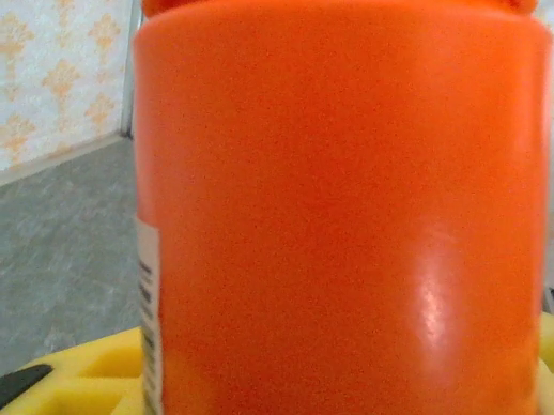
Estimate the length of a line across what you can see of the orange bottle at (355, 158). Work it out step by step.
Actual span ≈ 5.4 cm
Endpoints: (137, 158), (547, 158)
Apparent span = 547 − 137 = 410 px
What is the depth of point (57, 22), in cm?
54.0
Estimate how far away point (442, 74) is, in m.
0.046
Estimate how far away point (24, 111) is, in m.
0.538
